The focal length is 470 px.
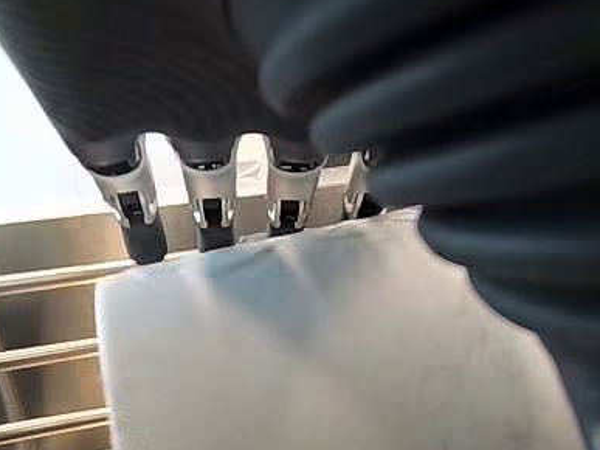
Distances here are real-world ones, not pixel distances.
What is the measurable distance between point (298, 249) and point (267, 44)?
49 millimetres

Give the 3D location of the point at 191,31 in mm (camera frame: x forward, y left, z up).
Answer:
(68, 15, 27)

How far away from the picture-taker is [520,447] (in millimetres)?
83

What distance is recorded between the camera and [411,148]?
0.07m

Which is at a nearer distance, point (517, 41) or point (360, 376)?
point (517, 41)

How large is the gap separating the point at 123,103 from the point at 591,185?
68mm

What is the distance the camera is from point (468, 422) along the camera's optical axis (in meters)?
0.08

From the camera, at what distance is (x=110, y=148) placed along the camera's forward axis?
0.316 feet

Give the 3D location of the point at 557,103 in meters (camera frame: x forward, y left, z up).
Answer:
(0.052, -0.026, 0.012)

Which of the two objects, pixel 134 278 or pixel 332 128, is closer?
pixel 332 128

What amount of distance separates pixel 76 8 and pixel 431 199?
0.05 metres

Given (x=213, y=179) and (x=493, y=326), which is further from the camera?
(x=213, y=179)

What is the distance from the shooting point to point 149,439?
0.08 metres

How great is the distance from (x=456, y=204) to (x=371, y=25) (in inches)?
0.98

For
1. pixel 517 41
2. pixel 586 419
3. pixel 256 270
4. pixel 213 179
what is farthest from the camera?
pixel 213 179

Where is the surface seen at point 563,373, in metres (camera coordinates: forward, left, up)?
(0.074, -0.040, -0.023)

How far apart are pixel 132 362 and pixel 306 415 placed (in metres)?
0.04

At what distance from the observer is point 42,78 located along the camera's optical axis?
7.4 cm

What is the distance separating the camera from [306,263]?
10.0 cm

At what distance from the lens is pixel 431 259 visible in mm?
99

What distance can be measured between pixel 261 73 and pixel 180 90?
0.58 inches

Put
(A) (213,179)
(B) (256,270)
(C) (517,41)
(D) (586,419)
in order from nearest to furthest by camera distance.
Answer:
1. (C) (517,41)
2. (D) (586,419)
3. (B) (256,270)
4. (A) (213,179)

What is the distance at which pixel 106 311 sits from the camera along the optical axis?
0.315ft
